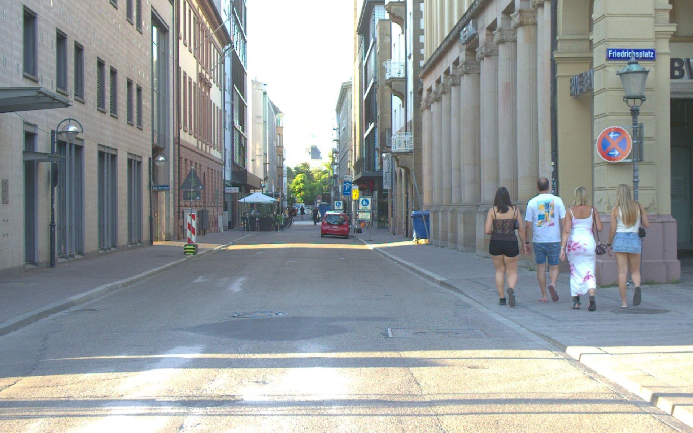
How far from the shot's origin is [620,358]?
11403mm

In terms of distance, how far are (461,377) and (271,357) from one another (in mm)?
2182

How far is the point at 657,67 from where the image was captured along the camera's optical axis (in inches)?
816

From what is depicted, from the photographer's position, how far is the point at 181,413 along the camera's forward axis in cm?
878

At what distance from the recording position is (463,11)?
43.2 meters

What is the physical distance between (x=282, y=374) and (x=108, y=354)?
240 centimetres

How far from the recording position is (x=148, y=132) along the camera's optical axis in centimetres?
4574

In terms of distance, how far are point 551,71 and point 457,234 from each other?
19.8m

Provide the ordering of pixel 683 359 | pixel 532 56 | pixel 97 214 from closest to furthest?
1. pixel 683 359
2. pixel 532 56
3. pixel 97 214

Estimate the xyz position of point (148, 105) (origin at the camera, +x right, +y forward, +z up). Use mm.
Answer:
(-7222, 45631, 3919)

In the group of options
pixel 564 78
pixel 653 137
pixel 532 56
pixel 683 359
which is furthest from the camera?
pixel 532 56

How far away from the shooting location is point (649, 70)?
20092 mm

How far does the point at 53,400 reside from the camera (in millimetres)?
9314

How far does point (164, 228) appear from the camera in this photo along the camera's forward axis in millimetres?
56256

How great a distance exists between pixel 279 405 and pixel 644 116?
42.7 ft

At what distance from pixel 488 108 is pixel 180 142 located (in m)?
21.2

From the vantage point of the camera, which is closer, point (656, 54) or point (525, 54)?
point (656, 54)

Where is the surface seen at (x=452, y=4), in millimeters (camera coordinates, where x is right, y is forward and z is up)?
(4157, 47580, 7957)

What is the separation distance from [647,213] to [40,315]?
843 cm

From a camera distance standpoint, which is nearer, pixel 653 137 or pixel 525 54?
pixel 653 137

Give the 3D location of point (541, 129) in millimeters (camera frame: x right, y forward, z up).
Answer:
(4536, 28490, 1895)

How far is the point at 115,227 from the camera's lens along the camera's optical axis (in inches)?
1556
